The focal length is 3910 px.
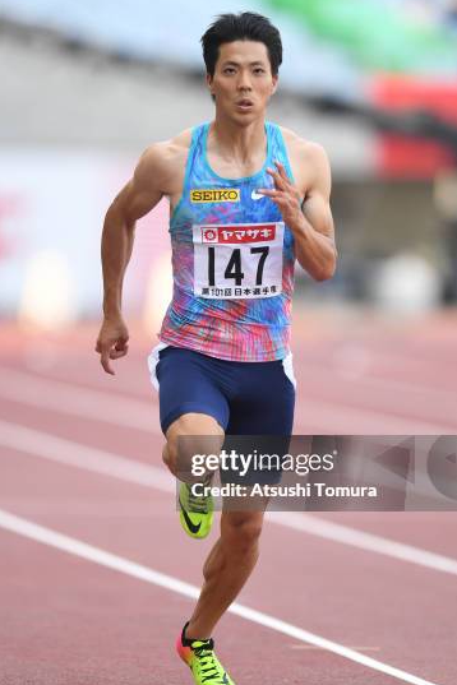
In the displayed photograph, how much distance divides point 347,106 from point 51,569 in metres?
54.7

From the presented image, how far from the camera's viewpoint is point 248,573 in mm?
12992

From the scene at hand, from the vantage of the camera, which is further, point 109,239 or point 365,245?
point 365,245

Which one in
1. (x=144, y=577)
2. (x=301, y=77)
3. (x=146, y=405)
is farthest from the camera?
(x=301, y=77)

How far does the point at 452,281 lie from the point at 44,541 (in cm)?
5005

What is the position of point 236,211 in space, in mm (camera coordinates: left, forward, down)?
(-26, 12367, -416)

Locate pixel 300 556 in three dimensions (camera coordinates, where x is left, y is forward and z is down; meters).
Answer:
(-0.38, 20.80, 1.14)

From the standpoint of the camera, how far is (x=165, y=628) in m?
16.0

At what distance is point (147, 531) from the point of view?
73.9 feet

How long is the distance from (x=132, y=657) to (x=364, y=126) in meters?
59.2

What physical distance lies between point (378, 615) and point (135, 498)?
8861mm

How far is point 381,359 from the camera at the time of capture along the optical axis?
165 ft

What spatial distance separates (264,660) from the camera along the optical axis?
14593 millimetres

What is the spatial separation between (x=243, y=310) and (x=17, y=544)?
863cm

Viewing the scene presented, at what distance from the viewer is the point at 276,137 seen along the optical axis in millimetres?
12711

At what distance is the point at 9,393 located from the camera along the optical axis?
133 ft

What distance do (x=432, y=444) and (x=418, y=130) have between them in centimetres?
5752

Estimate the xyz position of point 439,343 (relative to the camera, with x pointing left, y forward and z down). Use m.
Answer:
(-2.99, 55.28, 0.02)

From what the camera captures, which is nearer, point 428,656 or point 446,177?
point 428,656

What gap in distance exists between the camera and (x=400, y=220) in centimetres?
7968

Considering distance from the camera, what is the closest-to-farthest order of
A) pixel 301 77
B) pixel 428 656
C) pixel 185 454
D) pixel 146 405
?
1. pixel 185 454
2. pixel 428 656
3. pixel 146 405
4. pixel 301 77

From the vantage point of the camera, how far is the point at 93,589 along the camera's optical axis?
1805 centimetres
